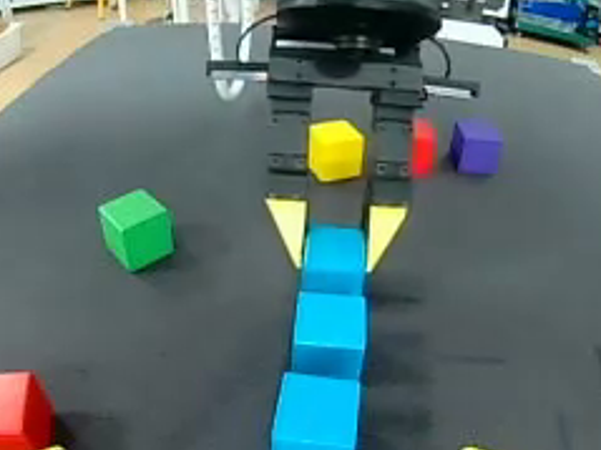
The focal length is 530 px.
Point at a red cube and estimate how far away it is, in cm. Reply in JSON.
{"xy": [6, 426], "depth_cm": 17.7}
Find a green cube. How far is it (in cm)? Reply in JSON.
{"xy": [134, 219], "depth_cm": 27.9}
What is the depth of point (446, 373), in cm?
23.7
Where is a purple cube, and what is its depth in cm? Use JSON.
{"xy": [476, 139], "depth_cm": 35.7}
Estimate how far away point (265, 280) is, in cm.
28.5
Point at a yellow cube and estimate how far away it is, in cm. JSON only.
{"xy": [335, 152], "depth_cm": 35.2}
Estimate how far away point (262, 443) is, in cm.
21.0
